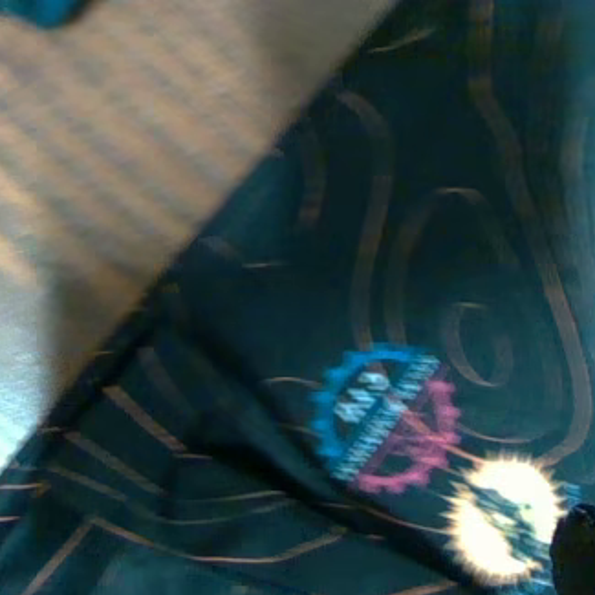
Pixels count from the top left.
Please check if the fingers are aligned to the cloth at (497, 319) within 4 centimeters. -> no
How far forward of the tool tip is the cloth at (497, 319), along the tool axis? -> 8.9 centimeters
